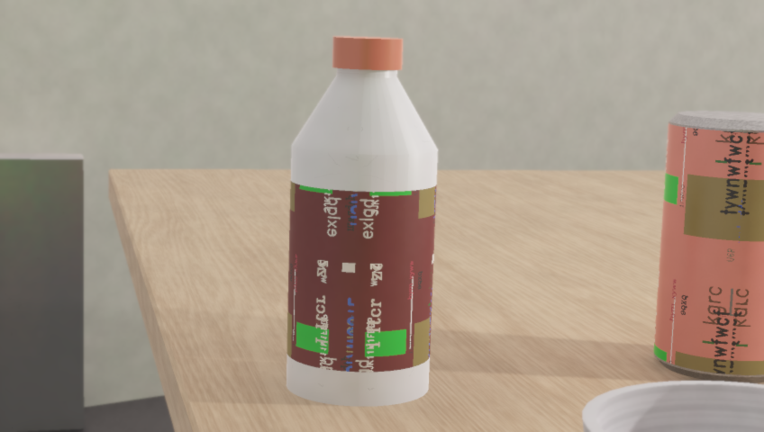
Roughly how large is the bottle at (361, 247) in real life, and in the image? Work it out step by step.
Actual size ~ 15.5 cm
Edges: (357, 406), (367, 37)
Apparent size = sqrt((367 - 357)**2 + (406 - 37)**2) = 369 px
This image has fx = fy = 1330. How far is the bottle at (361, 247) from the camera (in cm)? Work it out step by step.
Distance = focal length * actual size / apparent size = 1330 * 15.5 / 369 = 55.9 cm
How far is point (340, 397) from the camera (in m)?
0.563
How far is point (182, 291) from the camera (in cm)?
77.8
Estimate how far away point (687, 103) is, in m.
4.172
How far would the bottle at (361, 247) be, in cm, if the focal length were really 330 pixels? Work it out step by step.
Distance = focal length * actual size / apparent size = 330 * 15.5 / 369 = 13.9 cm
